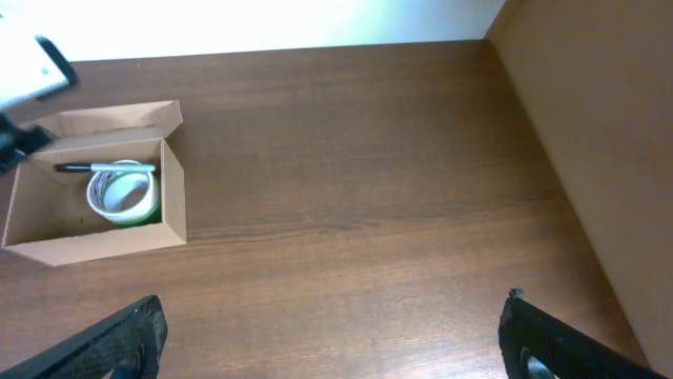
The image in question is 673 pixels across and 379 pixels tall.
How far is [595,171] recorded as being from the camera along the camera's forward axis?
0.585 metres

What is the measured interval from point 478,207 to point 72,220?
0.684 m

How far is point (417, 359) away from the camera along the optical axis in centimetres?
49.9

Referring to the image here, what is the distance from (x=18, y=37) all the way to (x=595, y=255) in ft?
2.741

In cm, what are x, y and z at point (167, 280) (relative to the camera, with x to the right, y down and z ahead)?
(-25.0, 13.9, 51.2)

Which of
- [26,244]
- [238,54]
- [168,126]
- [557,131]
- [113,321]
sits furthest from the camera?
[238,54]

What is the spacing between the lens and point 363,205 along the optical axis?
0.599 m

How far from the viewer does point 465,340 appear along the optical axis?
0.517 meters

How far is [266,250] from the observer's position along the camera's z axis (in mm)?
547

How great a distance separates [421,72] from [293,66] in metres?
0.281

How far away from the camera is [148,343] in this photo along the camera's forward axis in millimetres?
87

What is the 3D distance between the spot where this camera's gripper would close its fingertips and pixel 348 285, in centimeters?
45.7

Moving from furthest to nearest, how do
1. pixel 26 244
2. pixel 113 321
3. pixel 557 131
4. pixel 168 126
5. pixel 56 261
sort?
1. pixel 557 131
2. pixel 168 126
3. pixel 56 261
4. pixel 26 244
5. pixel 113 321

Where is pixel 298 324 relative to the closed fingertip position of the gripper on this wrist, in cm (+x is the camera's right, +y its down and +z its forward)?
(-5.2, 16.6, 40.9)

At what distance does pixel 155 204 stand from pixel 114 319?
477 mm

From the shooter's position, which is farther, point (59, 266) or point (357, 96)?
point (357, 96)

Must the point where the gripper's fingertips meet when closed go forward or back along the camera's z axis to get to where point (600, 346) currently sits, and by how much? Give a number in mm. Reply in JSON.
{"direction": "back", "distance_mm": 27}

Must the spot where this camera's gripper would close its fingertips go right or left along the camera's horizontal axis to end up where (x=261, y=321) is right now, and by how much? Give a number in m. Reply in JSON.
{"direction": "left", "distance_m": 0.106}

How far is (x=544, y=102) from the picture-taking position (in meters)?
0.683

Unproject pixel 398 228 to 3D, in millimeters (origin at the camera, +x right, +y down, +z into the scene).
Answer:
(111, 69, 586)

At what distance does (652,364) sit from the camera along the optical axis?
527 millimetres

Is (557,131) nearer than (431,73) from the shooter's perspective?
Yes

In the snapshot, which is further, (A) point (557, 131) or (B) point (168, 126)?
(A) point (557, 131)

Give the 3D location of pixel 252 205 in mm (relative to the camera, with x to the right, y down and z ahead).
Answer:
(-136, 29, 578)

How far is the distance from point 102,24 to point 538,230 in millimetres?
882

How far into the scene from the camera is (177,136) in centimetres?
62.2

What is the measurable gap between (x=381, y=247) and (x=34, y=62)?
1.587ft
